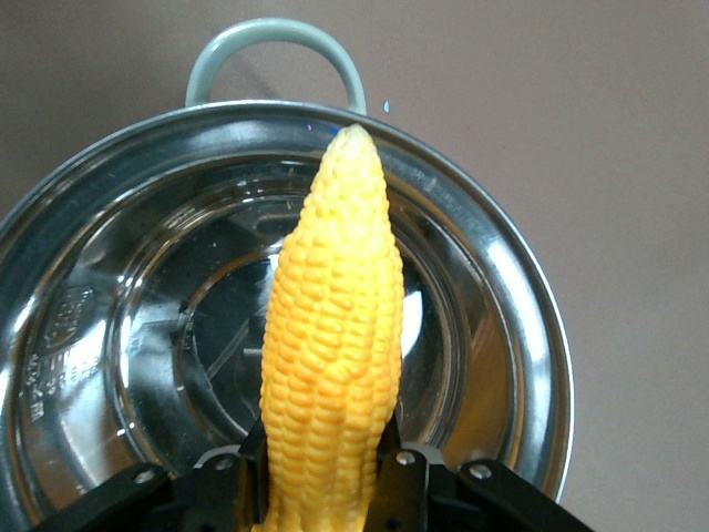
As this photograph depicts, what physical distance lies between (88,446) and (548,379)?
0.678 ft

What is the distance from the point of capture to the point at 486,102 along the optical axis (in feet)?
0.969

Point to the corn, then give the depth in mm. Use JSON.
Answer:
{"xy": [332, 333], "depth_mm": 119}

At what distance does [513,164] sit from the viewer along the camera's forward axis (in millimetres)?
298

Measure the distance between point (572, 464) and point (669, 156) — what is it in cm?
23.4

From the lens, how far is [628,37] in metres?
0.300

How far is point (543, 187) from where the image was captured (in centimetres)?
30.0

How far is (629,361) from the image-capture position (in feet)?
1.014

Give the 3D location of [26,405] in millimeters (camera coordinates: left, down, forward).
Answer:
(141, 59, 181)

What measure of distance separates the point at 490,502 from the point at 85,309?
0.608 ft

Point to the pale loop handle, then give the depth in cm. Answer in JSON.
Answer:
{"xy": [275, 31], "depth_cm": 18.5}

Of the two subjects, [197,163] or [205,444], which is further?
[205,444]

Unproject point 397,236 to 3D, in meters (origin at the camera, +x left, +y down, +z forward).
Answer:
(-0.019, -0.015, 0.207)

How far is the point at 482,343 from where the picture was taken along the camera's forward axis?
0.189 metres

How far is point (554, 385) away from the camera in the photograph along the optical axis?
0.173 metres

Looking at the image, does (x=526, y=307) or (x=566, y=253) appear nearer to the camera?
(x=526, y=307)

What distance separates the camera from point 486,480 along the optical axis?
104 millimetres

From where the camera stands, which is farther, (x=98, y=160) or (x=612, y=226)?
(x=612, y=226)

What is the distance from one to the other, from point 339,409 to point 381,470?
1.9 cm
